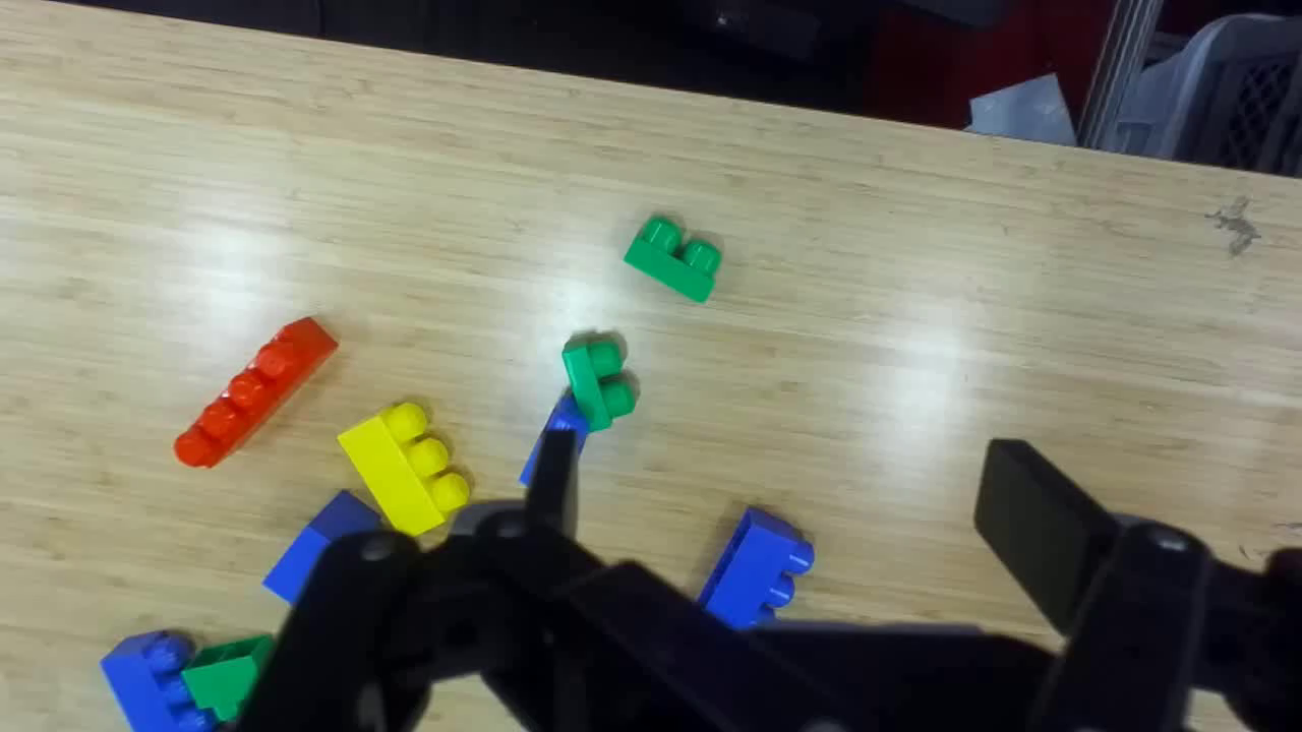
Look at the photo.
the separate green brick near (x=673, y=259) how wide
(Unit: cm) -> 6.1 cm
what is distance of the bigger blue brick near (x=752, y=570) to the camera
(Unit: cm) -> Depth: 55.6 cm.
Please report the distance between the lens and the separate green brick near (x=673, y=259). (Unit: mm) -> Looks like 496 mm.
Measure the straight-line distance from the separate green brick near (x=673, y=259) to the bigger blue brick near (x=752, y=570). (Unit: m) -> It's about 0.239 m.
